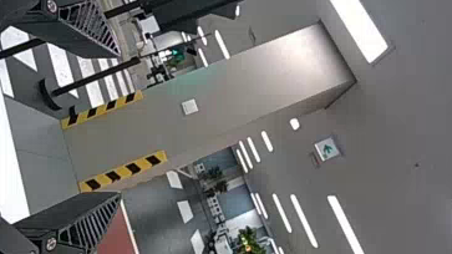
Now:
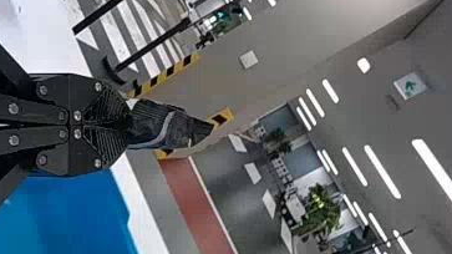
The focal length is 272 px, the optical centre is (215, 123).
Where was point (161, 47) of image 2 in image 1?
[110, 78]
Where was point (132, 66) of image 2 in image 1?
[73, 92]
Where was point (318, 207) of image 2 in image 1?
[245, 250]
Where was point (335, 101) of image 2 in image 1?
[270, 150]
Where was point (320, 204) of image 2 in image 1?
[247, 248]
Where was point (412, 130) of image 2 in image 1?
[329, 186]
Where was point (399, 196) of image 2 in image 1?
[316, 245]
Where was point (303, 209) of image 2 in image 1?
[230, 252]
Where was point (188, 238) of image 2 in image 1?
out of view
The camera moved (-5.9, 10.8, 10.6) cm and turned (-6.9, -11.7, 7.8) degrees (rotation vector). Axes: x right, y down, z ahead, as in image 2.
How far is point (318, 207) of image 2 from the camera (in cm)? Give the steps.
Same point in image 1: (245, 250)
Lens distortion: small
Without the rotation = (245, 250) rotated by (6.9, 11.7, -7.8) degrees = (316, 208)
Shift in x = 316 - 318 = -2 px, too small to triangulate
Depth by eye ~ 874.2 cm
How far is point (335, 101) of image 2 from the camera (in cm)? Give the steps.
Same point in image 1: (270, 150)
Lens distortion: small
Without the rotation = (270, 150) rotated by (6.9, 11.7, -7.8) degrees = (332, 106)
Shift in y = 106 - 101 = 5 px, too small to triangulate
Depth by eye ~ 640.4 cm
